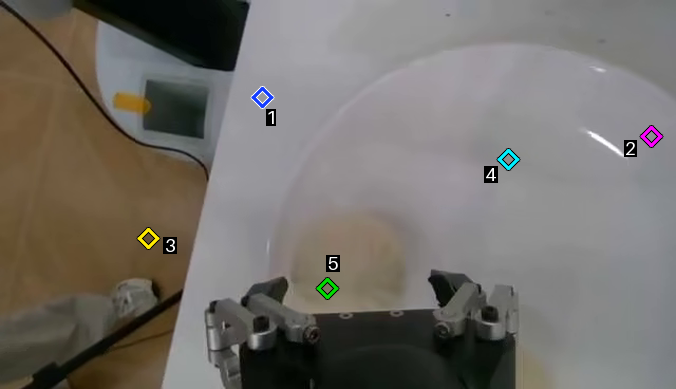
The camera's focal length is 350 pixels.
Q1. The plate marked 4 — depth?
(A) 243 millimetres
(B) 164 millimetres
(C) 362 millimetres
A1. A

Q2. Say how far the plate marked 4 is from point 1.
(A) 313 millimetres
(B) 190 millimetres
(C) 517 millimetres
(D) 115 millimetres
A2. B

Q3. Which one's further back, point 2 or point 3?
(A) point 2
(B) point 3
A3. B

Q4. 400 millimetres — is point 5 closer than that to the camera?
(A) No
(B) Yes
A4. B

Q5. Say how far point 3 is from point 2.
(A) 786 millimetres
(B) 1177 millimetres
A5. B

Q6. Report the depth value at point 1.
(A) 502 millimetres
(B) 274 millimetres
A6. B

